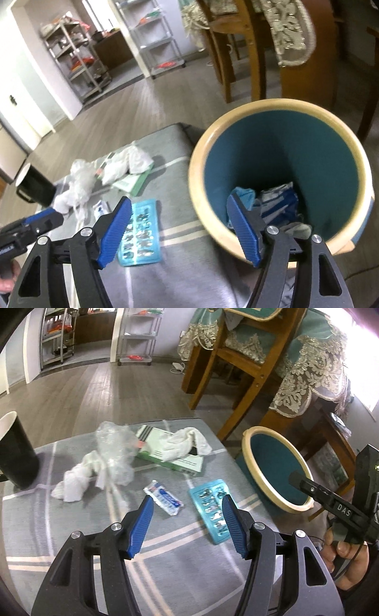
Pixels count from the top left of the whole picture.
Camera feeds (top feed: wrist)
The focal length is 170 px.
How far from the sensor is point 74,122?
1.587 metres

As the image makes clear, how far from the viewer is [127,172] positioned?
0.901 feet

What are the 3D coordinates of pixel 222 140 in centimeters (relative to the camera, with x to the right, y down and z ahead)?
(5.4, -2.2, 26.5)

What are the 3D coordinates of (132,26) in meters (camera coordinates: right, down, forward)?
(-0.508, -1.178, 1.127)

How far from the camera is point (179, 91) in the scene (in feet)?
3.406

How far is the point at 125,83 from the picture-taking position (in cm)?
174.9

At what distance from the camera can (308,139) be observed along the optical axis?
9.75 inches

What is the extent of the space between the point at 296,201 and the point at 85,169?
1.506 feet

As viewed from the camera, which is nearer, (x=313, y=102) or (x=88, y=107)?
(x=313, y=102)

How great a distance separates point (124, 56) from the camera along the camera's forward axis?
2783 millimetres

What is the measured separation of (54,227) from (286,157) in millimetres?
415

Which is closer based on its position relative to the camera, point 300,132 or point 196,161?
point 196,161

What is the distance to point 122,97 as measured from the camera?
4.541 ft

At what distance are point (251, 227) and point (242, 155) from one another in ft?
0.811

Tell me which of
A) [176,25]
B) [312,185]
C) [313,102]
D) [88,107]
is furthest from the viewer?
[88,107]

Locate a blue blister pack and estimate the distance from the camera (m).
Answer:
[141,233], 0.199 m

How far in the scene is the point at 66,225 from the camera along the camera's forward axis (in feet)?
0.854

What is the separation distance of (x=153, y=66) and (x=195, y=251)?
1.683 m
